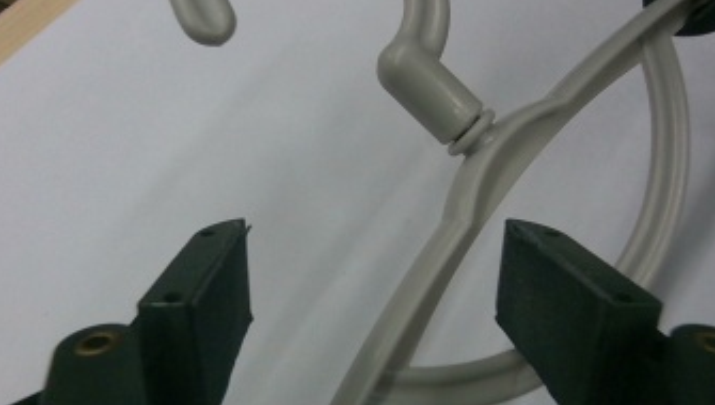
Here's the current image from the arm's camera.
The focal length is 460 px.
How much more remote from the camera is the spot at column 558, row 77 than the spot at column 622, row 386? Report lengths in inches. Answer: Approximately 6.8 in.
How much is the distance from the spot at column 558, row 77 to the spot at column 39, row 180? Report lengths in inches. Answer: Somewhere around 11.2 in.
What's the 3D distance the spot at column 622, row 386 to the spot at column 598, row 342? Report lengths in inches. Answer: Roughly 0.3 in.
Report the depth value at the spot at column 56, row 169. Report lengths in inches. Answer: About 10.0 in from the camera.
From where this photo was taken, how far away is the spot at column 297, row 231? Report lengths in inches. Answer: The camera is 8.5 in from the spot at column 297, row 231.
